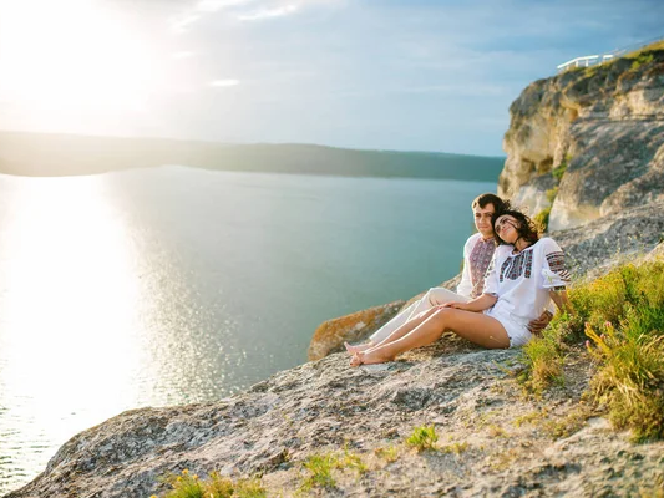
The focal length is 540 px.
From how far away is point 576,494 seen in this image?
323 centimetres

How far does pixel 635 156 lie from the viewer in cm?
2087

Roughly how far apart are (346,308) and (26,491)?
31969 mm

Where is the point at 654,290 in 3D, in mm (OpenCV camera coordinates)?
(3078, 399, 5162)

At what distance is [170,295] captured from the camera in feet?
136

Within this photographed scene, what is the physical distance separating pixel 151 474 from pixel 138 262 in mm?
50882

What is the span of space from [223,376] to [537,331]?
76.5 ft

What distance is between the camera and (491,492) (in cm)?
346

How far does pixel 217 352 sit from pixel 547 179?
70.9 feet

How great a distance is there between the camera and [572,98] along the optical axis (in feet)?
104

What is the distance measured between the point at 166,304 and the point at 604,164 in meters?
29.9

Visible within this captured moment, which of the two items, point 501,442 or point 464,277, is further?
point 464,277

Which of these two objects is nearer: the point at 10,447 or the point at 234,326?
the point at 10,447

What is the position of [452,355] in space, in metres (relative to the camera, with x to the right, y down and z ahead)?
(1.38, 1.22, 6.18)

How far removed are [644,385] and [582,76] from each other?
3336cm

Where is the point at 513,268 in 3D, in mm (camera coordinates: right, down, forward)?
(2084, 222, 6211)

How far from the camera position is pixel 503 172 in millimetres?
43954

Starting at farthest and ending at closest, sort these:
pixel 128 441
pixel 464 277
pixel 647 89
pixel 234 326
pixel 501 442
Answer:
pixel 234 326, pixel 647 89, pixel 464 277, pixel 128 441, pixel 501 442

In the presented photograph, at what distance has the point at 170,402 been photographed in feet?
84.3

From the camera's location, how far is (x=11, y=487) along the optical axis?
17.3 metres

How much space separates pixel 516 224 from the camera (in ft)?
20.8

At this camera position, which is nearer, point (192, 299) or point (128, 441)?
point (128, 441)

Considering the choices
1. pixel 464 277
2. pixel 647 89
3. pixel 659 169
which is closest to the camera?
pixel 464 277
